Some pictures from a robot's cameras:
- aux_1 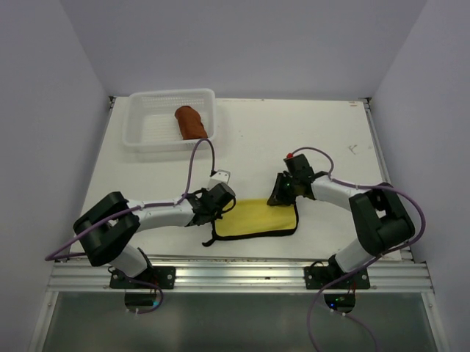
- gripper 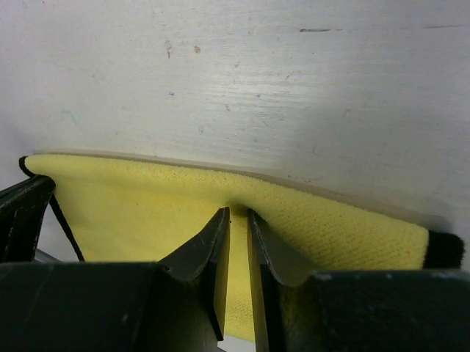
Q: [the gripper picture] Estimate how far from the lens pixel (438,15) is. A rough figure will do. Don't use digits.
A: eight centimetres
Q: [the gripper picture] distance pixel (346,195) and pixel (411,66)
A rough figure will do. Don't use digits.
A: five centimetres
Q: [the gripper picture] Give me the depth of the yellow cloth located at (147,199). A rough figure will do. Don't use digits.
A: nineteen centimetres
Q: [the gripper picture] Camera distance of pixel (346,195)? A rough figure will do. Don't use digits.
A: twelve centimetres
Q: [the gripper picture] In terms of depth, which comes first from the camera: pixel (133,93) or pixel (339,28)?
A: pixel (339,28)
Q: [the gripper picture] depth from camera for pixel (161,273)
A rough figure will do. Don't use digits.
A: four centimetres
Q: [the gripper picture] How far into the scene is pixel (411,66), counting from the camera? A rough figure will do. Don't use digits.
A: eight centimetres
